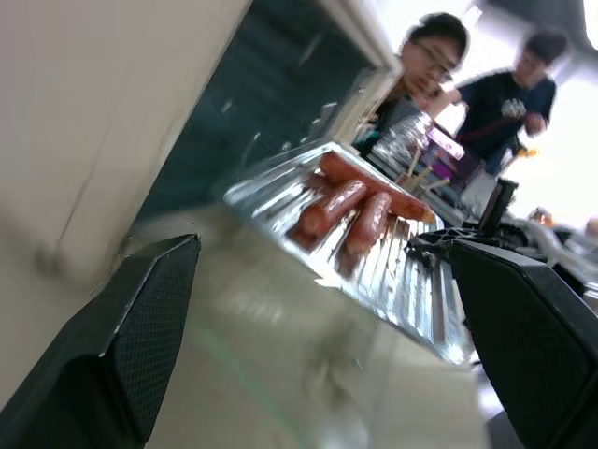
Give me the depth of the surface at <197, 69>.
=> 13.8 cm
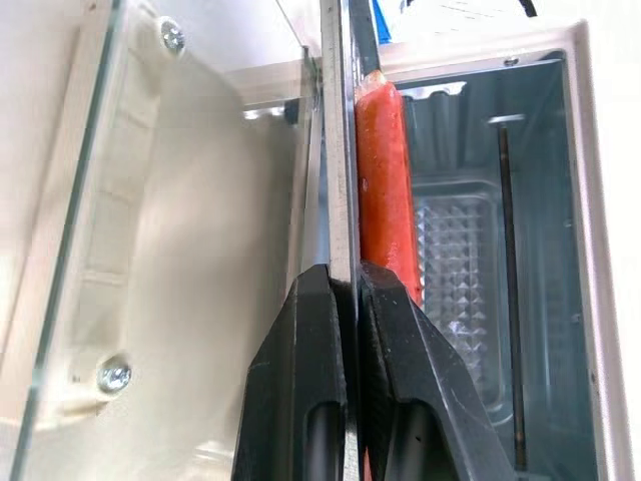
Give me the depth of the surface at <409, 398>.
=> 5.6 cm
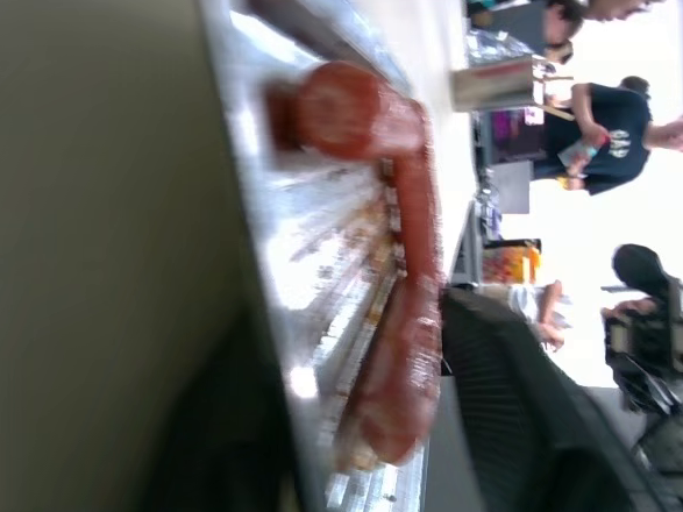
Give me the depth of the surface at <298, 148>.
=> 8.3 cm
